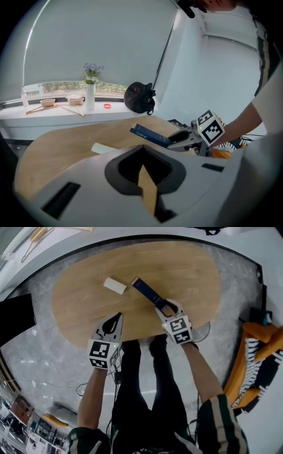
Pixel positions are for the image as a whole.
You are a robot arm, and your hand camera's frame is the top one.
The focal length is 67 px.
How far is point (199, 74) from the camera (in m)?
1.196
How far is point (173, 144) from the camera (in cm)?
19.8
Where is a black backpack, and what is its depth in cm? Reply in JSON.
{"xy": [139, 98], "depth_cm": 68.5}
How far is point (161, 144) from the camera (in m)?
0.223
